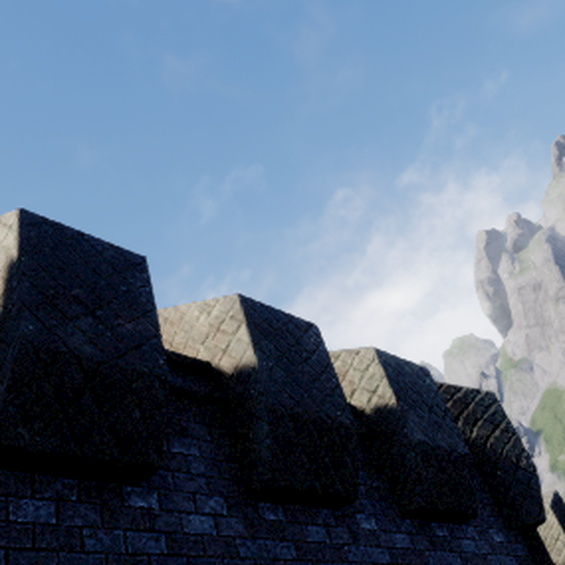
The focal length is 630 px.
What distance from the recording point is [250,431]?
6033 millimetres

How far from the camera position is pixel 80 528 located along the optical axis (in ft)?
14.5

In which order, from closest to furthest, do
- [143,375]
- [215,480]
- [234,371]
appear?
[143,375] < [215,480] < [234,371]

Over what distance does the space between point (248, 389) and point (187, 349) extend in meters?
0.99

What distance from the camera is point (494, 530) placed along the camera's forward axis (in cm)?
942

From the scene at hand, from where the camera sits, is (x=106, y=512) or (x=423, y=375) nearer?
(x=106, y=512)

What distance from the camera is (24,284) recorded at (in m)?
4.34

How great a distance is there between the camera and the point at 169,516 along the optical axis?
5.09 metres

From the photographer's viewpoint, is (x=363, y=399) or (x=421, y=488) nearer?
(x=421, y=488)

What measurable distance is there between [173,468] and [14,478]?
1.46 metres

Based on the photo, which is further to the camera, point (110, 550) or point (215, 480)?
point (215, 480)

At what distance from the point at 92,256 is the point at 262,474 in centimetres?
237

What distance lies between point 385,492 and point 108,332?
4.25 metres

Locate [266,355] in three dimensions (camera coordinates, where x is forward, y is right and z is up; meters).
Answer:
(6.35, -0.21, -0.66)

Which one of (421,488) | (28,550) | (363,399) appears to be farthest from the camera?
(363,399)

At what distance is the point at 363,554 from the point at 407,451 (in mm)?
1396

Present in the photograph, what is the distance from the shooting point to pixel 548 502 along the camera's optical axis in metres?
18.9

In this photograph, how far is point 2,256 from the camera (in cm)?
458

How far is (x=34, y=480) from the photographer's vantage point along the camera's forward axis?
14.1ft

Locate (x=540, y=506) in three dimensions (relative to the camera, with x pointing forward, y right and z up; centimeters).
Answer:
(997, 334, -288)

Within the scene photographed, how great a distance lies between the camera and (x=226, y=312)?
260 inches

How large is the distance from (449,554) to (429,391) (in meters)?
1.80

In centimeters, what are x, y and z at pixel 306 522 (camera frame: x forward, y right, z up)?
(638, 14, -210)
